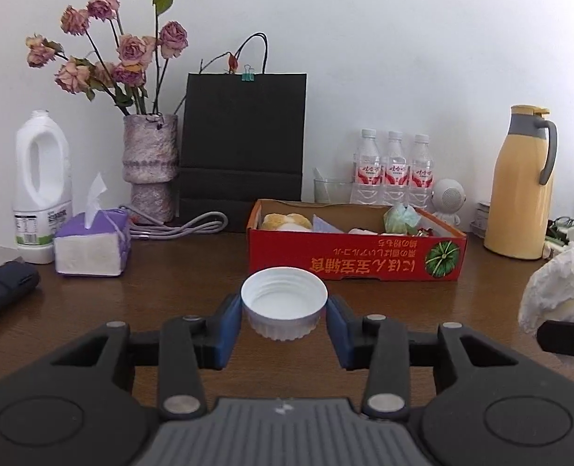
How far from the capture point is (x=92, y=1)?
0.45 meters

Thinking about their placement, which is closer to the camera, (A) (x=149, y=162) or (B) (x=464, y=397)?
(B) (x=464, y=397)

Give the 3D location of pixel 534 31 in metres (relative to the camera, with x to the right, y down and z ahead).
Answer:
(0.693, -0.548, 0.666)

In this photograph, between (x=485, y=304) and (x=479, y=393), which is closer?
(x=479, y=393)

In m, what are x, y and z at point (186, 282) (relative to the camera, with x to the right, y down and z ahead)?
(-0.137, 0.068, 0.460)

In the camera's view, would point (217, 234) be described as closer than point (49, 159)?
No

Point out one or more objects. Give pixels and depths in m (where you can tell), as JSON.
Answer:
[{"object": "red cardboard box", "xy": [357, 259], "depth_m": 0.481}, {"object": "black paper bag", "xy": [245, 146], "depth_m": 0.676}, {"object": "purple tissue box", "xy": [93, 247], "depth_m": 0.425}, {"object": "white bottle cap", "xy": [284, 309], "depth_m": 0.151}, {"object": "yellow thermos", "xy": [520, 184], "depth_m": 0.575}, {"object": "plush toy", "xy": [287, 222]}]

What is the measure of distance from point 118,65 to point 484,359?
688 millimetres

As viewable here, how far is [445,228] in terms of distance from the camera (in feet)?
1.81

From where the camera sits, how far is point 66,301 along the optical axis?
363mm

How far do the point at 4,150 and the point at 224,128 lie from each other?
74.1cm

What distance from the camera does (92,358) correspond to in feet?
0.27

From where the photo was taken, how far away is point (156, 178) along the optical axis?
0.69 m

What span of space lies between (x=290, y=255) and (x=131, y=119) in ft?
1.50

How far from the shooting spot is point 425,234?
1.855 ft

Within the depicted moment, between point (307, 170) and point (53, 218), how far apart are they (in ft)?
1.79

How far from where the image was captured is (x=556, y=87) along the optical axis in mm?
704

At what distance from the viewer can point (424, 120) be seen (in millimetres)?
752
